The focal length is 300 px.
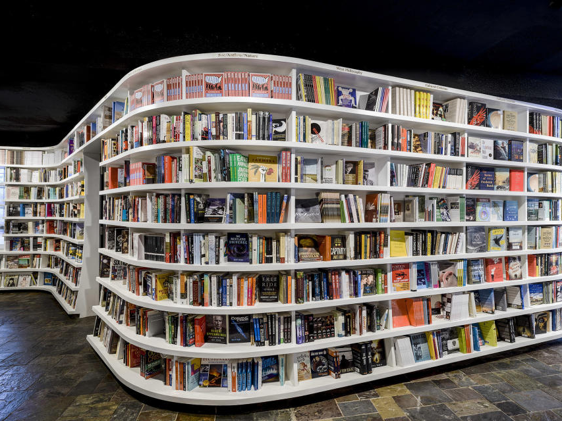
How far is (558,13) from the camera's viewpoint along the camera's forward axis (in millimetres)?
2664

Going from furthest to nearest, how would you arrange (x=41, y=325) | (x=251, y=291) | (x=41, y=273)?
(x=41, y=273) → (x=41, y=325) → (x=251, y=291)

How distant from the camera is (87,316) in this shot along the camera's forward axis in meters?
4.51

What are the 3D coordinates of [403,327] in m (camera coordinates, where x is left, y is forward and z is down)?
(-1.15, 2.82, 1.10)

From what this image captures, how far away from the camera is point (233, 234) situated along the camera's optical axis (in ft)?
8.12

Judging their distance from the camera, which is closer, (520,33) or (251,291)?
(251,291)

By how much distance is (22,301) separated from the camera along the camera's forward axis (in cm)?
543

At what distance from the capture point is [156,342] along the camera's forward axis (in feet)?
8.27

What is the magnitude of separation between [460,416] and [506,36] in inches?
138

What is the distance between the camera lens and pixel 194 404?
2.35 metres

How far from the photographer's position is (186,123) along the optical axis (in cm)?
248

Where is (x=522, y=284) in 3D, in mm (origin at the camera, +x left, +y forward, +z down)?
(-2688, 3291, 822)

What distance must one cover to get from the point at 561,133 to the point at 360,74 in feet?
9.75

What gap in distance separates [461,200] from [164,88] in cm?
300

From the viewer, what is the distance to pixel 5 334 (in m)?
3.94

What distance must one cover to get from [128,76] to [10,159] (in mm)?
5276

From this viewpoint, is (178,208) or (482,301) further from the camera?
(482,301)

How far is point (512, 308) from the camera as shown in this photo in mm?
3298

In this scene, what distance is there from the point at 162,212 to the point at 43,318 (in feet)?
11.6

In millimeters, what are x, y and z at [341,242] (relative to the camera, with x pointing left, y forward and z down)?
(-534, 2640, 279)

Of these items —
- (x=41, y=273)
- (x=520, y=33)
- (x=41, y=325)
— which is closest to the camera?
(x=520, y=33)

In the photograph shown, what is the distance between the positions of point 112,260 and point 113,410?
58.2 inches

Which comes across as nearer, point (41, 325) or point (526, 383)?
point (526, 383)
